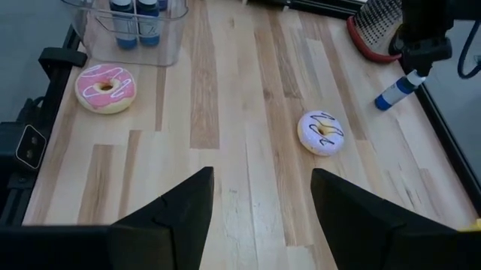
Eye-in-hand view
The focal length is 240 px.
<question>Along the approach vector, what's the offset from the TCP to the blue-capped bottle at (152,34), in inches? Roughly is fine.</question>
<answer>12</answer>
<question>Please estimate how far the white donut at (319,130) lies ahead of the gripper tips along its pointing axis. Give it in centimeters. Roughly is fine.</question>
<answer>31</answer>
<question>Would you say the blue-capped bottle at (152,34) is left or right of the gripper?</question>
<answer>left</answer>
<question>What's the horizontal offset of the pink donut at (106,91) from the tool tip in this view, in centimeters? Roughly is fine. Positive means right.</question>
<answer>-21</answer>
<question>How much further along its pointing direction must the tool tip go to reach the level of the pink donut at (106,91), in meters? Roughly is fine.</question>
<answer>0.26</answer>
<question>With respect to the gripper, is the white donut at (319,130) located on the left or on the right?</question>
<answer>right</answer>
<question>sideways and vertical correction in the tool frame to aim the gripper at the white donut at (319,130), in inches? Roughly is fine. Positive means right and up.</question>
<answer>(5, -3)</answer>
